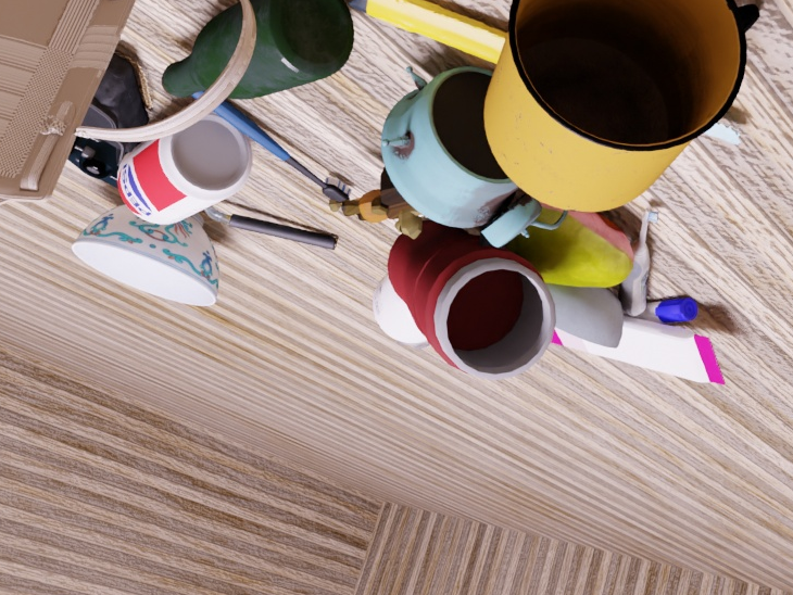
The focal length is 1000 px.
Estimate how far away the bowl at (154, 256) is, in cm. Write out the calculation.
Edges: (71, 246), (219, 267)
Real size parallel to the image plane ~ 14.7 cm
Size in pixels = sqrt((219 - 71)**2 + (267 - 246)**2) = 149 px
Depth = focal length * real size / size in pixels = 1000 * 14.7 / 149 = 98.7 cm
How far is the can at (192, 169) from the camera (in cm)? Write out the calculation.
Edges: (123, 199), (250, 144)
Real size parallel to the image plane ~ 10.8 cm
Size in pixels = sqrt((250 - 123)**2 + (199 - 144)**2) = 138 px
Depth = focal length * real size / size in pixels = 1000 * 10.8 / 138 = 78.3 cm
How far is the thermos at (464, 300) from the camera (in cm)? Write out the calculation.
Edges: (387, 265), (551, 340)
Real size parallel to the image plane ~ 12.9 cm
Size in pixels = sqrt((551 - 387)**2 + (340 - 265)**2) = 180 px
Depth = focal length * real size / size in pixels = 1000 * 12.9 / 180 = 71.7 cm
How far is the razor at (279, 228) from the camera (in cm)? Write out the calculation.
Edges: (204, 212), (336, 243)
Real size parallel to the image plane ~ 12.5 cm
Size in pixels = sqrt((336 - 204)**2 + (243 - 212)**2) = 136 px
Depth = focal length * real size / size in pixels = 1000 * 12.5 / 136 = 91.9 cm
